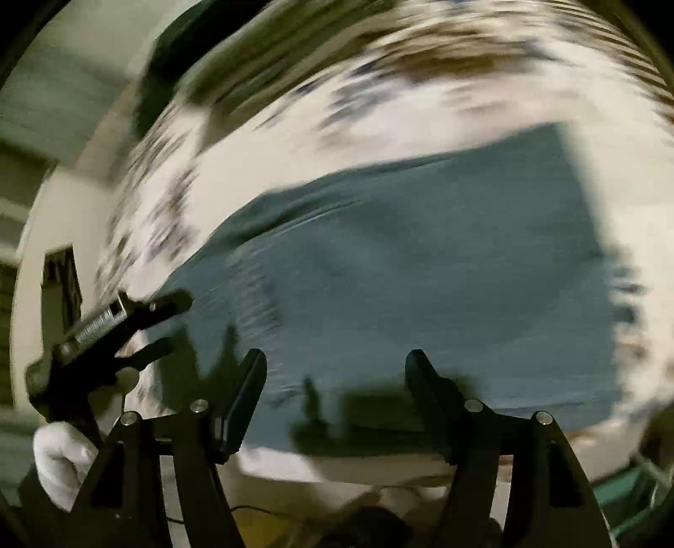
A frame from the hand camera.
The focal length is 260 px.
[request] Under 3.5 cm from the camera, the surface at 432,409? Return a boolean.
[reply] False
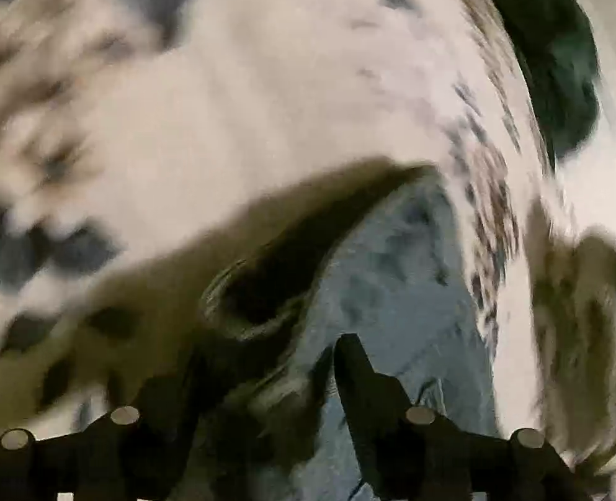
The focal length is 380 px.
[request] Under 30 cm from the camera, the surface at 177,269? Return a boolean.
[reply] True
